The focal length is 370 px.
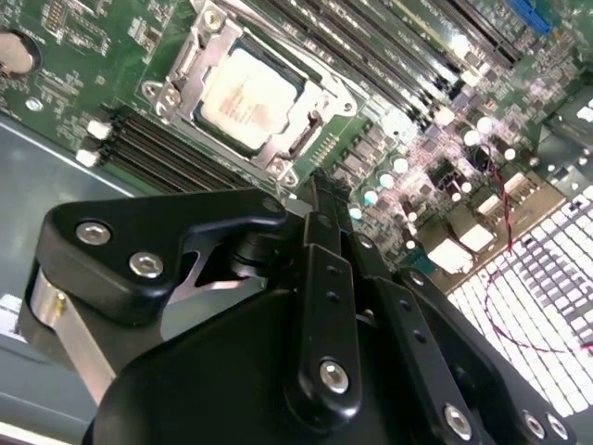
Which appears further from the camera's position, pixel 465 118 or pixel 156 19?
pixel 465 118

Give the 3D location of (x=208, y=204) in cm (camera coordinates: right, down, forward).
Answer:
(-2.3, -0.4, 9.9)

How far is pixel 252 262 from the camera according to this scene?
109 millimetres

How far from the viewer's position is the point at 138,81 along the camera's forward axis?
0.655ft

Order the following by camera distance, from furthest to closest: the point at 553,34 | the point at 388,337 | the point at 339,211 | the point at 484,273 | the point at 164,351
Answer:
the point at 484,273
the point at 553,34
the point at 339,211
the point at 388,337
the point at 164,351

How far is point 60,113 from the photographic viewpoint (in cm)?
21.1

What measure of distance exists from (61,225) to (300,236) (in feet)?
0.21

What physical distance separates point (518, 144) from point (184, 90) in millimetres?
191

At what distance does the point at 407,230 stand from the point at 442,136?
0.07 m

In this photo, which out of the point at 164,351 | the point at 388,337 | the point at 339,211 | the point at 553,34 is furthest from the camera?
the point at 553,34

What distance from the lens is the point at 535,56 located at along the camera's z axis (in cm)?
18.7

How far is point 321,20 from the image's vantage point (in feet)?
0.59

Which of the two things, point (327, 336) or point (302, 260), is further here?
point (302, 260)

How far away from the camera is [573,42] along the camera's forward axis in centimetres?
17.2

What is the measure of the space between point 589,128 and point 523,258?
72mm

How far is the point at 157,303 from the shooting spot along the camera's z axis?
0.07 metres

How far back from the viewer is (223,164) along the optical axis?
0.23 m

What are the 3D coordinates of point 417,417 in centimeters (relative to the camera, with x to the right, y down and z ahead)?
(2.2, 3.5, 6.5)

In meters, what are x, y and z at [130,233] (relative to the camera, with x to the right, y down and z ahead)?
(-0.035, 0.003, 0.077)

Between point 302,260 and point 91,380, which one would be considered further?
point 302,260

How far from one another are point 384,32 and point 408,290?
13.9 cm

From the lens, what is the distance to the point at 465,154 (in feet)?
0.71

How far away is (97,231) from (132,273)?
0.01m
